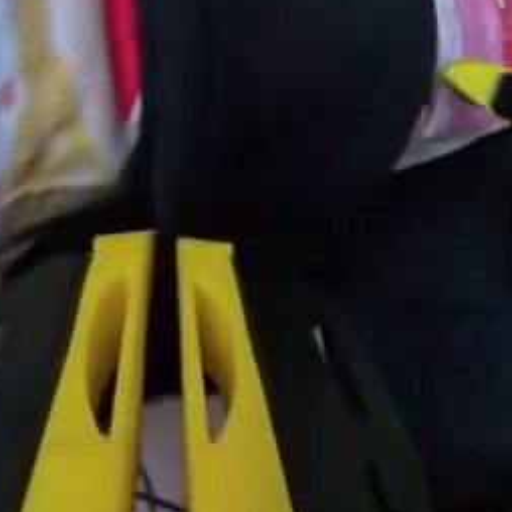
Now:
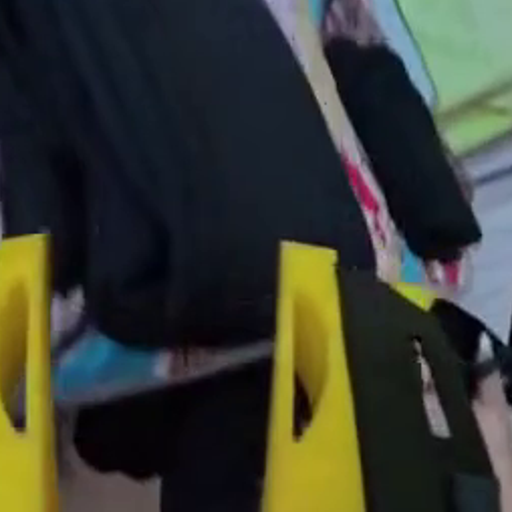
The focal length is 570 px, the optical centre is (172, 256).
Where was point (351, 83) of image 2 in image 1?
out of view
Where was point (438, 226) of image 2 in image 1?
out of view
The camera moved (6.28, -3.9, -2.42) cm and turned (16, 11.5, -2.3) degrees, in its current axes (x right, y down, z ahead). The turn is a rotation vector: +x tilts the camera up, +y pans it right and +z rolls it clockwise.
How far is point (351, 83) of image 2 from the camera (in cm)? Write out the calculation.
Match in image 1: out of view, so can't triangulate
Estimated depth ≈ 82.4 cm
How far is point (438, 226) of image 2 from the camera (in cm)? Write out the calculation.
Match in image 1: out of view, so can't triangulate
Estimated depth ≈ 82.8 cm
